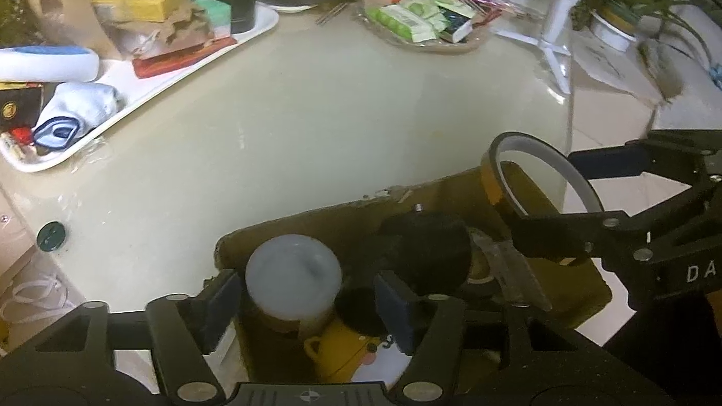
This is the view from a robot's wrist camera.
viewer distance to the brown cardboard box ... 227 millimeters
the white-lidded jar width (real) ... 52 millimeters
measured distance the yellow mug at pixel (345, 350) to the brown cardboard box at pixel (312, 219) ... 79 millimeters
